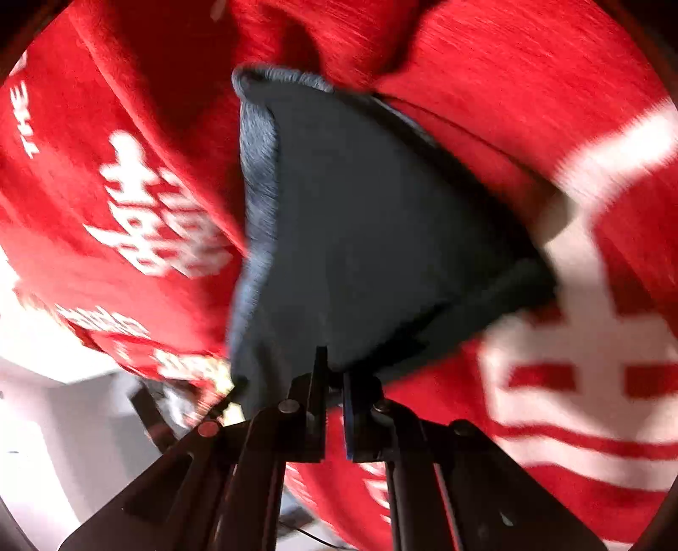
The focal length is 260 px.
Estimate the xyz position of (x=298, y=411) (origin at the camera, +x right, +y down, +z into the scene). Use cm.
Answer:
(-1.2, 4.0, 7.9)

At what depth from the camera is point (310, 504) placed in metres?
0.261

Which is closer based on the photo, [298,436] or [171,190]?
[298,436]

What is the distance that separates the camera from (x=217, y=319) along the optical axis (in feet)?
1.523

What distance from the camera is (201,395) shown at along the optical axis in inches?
45.78

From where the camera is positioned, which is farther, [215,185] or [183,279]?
[183,279]

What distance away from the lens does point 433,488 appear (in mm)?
46

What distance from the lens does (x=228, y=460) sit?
6.0 cm

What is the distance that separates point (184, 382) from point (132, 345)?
0.570 meters

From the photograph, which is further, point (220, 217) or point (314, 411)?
point (220, 217)

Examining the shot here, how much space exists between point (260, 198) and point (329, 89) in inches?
3.71

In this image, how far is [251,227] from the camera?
0.208 metres

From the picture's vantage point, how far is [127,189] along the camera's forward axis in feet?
0.567

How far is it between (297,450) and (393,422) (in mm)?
30

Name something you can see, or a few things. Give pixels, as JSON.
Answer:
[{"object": "pants", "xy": [360, 221]}, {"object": "red cloth", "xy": [529, 106]}]

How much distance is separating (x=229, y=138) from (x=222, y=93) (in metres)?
0.033

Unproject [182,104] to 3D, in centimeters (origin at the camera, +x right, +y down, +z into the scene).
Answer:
(-9.0, -10.8, 10.7)

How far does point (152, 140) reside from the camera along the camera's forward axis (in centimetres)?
11.4
